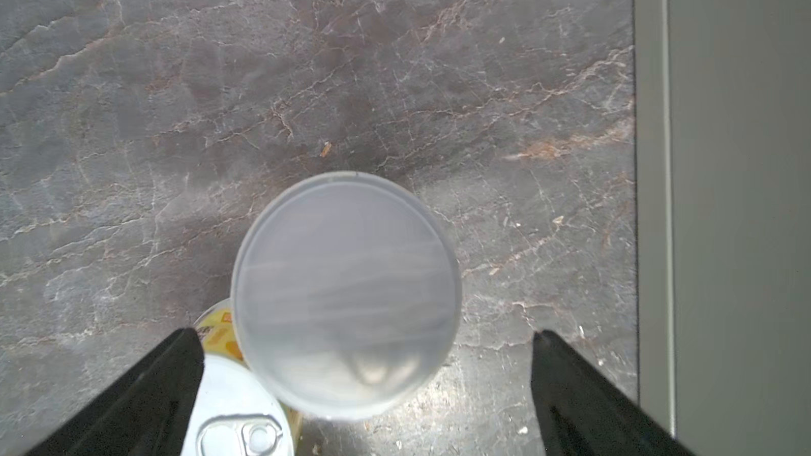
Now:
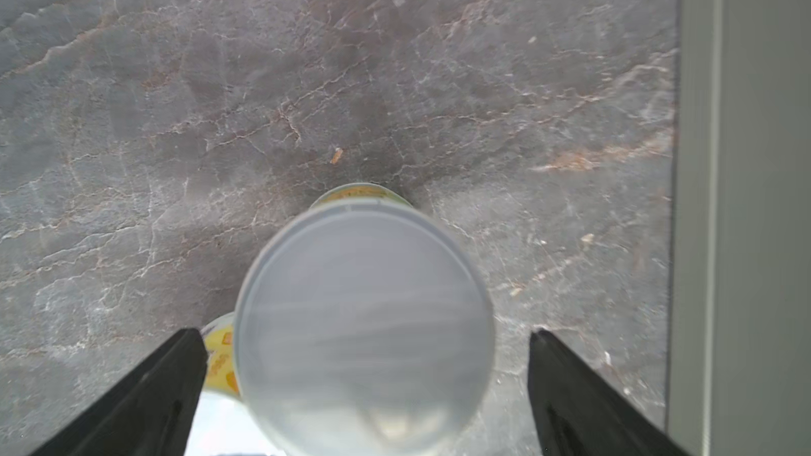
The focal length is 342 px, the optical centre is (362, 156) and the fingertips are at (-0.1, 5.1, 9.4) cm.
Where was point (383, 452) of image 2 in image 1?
[365, 394]
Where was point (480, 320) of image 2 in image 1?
[447, 274]
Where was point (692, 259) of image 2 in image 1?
[653, 235]
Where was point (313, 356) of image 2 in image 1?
[301, 309]
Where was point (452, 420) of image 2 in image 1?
[425, 364]
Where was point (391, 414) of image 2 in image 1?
[371, 360]
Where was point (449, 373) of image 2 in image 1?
[421, 322]
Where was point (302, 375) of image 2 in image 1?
[293, 327]
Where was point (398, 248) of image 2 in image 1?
[373, 213]
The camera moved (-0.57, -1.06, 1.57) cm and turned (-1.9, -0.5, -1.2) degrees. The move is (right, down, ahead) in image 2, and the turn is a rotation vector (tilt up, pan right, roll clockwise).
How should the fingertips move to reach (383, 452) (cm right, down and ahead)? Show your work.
In image 1: (365, 394)
Lens distortion: small
Without the rotation = (365, 394) rotated by (1.9, 0.5, 1.2) degrees = (363, 378)
Parallax in y = 378 - 452 = -74 px
Pixels from centre = 378 - 156 = 222 px
Depth = (focal length * move down - pixels from centre * move ahead) / parallax = (342 * (-1.06) - 222 * 1.57) / (-74) = (-362.52 - 348.54) / (-74) = -711.06 / (-74) = 9.6 cm
Right of the camera ≈ 0.6 cm
Down from the camera ≈ 7.8 cm
Offset = (right, down, depth) - fingertips = (0.6, 7.8, 9.6) - (-0.1, 5.1, 9.4) = (0.7, 2.7, 0.2) cm
Would the fingertips close on that exact spot? no
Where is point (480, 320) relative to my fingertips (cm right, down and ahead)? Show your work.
In image 1: (447, 274)
Lens distortion: small
Without the rotation = (447, 274) rotated by (1.9, 0.5, 1.2) degrees = (447, 263)
Parallax in y = 263 - 320 = -57 px
Pixels from centre = 263 - 156 = 107 px
Depth = (focal length * move down - pixels from centre * move ahead) / parallax = (342 * (-1.06) - 107 * 1.57) / (-57) = (-362.52 - 167.99) / (-57) = -530.51 / (-57) = 9.3 cm
Right of the camera ≈ 3.2 cm
Down from the camera ≈ 4.2 cm
Offset = (right, down, depth) - fingertips = (3.2, 4.2, 9.3) - (-0.1, 5.1, 9.4) = (3.3, -0.9, -0.1) cm
Would the fingertips close on that exact spot? maybe
